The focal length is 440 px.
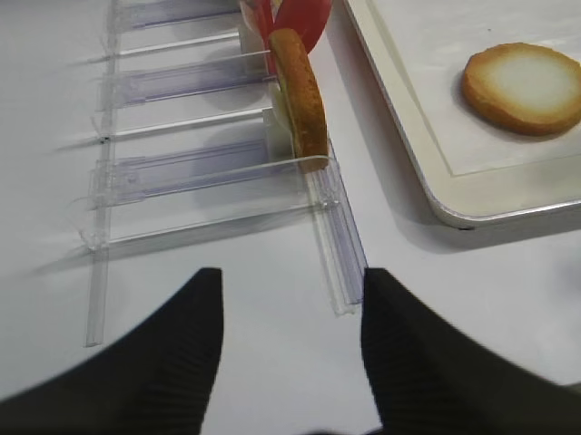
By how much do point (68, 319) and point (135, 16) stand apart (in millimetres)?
336

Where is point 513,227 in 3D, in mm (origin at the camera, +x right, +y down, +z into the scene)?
(167, 23, 338)

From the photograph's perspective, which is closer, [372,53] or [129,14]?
[372,53]

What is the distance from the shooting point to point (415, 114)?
0.387m

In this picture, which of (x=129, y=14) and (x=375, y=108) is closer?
(x=375, y=108)

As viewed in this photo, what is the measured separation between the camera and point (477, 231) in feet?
1.107

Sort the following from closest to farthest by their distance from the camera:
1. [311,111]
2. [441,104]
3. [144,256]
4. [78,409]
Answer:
[78,409], [311,111], [144,256], [441,104]

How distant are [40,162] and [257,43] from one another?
0.219 m

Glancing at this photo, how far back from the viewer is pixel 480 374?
6.9cm

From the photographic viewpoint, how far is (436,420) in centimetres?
6.8

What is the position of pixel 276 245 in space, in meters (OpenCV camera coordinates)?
(-0.011, 0.037, 0.337)

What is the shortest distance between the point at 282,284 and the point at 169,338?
0.242 meters

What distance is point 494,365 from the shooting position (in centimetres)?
7.2

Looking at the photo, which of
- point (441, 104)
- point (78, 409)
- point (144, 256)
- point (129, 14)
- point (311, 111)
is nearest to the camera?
point (78, 409)

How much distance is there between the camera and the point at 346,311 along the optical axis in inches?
12.08

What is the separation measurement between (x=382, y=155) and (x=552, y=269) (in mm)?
152

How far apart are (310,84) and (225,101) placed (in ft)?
0.530

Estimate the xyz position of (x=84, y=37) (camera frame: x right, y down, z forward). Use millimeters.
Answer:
(-218, -168, 473)

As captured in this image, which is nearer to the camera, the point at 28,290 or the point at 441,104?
the point at 28,290

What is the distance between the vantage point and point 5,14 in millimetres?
500

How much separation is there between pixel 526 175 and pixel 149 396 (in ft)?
1.186

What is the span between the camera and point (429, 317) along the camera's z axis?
90 mm

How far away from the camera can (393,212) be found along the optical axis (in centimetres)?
35.1
